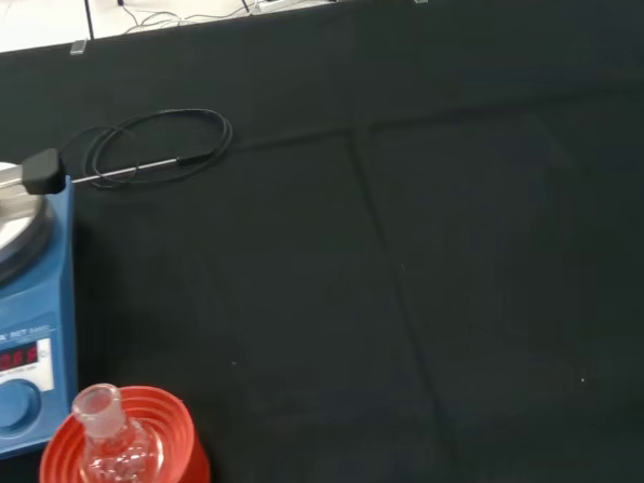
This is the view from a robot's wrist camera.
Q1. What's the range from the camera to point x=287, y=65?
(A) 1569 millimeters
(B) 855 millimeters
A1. (B)

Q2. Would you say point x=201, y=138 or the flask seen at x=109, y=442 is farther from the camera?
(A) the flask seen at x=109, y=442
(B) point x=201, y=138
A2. (B)

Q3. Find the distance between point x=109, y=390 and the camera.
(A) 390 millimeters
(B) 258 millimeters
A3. (A)

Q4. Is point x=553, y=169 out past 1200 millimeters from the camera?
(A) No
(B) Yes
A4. (A)

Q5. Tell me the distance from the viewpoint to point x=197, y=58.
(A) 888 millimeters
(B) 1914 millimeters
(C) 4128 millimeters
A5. (A)

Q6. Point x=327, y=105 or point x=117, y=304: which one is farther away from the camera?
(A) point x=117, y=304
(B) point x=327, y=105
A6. (B)

